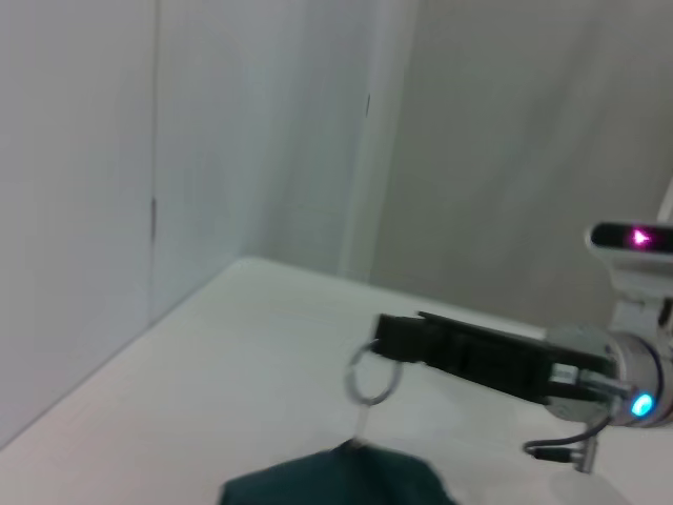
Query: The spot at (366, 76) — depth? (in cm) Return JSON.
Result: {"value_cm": 117.5}
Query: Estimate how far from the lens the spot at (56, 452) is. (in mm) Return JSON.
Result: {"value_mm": 516}
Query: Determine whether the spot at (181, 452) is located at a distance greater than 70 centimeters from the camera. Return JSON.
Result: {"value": false}
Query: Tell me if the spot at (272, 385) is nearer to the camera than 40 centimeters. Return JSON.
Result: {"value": false}
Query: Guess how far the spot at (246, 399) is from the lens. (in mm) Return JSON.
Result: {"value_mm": 605}
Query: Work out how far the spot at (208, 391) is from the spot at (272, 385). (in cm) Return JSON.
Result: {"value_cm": 6.2}
